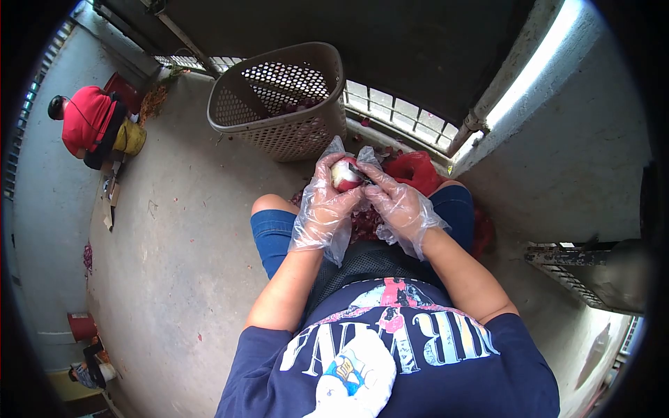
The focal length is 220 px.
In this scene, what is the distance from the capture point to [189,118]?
3.650ft

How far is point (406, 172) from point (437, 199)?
0.37 meters

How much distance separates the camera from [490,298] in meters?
0.23

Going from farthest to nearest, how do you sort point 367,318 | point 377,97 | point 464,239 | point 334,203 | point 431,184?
point 377,97
point 431,184
point 464,239
point 334,203
point 367,318

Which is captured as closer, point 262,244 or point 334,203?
point 334,203

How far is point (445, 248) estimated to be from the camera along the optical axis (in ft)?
0.84

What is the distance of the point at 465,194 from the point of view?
1.447ft

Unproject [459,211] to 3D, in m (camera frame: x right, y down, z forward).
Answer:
(0.297, -0.003, 0.435)

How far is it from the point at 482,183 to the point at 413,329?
0.60 m

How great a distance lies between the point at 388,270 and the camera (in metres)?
0.34

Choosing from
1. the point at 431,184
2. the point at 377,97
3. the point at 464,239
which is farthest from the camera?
the point at 377,97

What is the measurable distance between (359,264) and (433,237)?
0.14m

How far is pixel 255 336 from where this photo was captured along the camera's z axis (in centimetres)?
26.0

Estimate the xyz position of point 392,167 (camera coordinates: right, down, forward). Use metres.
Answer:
(0.235, -0.176, 0.798)

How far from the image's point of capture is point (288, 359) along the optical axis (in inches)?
7.31

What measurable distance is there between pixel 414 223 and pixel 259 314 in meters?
0.26

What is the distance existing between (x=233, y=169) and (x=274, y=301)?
0.86 metres

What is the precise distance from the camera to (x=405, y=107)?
85.9 centimetres

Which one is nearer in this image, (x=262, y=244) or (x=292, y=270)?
(x=292, y=270)

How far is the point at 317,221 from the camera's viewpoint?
29.0 cm

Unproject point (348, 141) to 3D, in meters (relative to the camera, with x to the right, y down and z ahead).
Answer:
(0.076, -0.310, 0.898)

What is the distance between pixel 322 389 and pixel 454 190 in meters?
0.49

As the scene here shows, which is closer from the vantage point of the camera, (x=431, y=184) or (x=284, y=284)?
(x=284, y=284)
